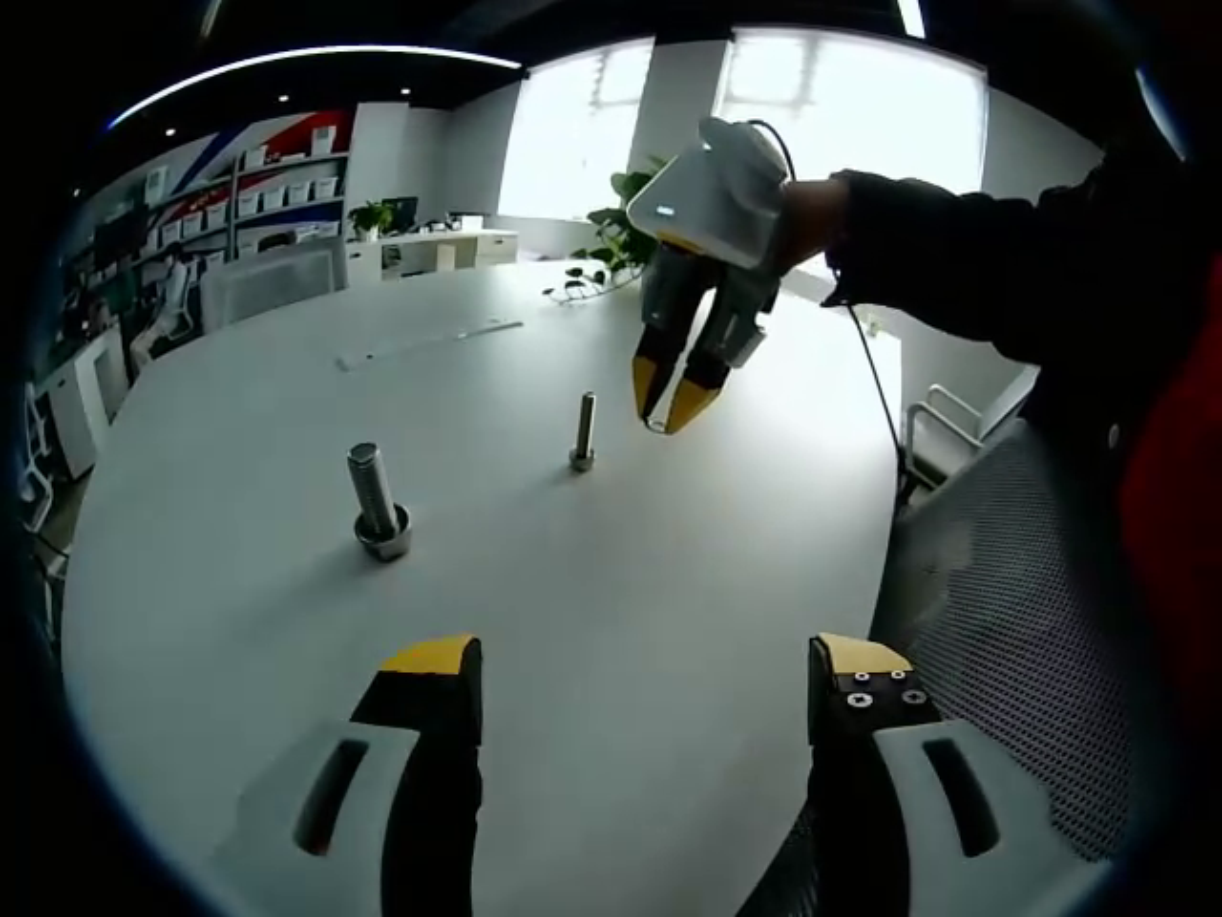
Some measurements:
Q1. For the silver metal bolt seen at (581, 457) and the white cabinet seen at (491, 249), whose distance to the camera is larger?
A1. The white cabinet.

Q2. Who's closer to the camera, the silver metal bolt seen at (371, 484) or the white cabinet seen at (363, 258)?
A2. The silver metal bolt.

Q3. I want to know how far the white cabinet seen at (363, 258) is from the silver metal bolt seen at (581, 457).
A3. Around 288.8 centimetres.

